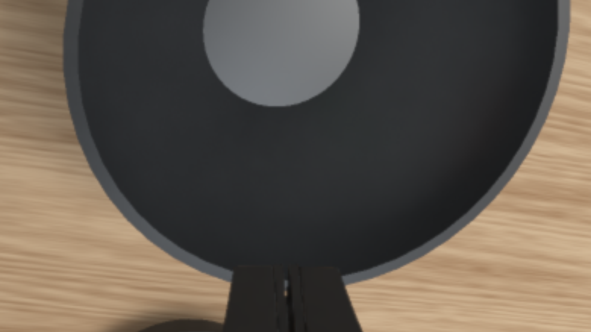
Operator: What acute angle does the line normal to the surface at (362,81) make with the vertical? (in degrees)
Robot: 44 degrees.
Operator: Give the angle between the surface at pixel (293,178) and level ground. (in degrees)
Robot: 49 degrees.
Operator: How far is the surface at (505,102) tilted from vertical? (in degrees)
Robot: 29 degrees.
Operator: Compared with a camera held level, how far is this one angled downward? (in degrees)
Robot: 63 degrees.
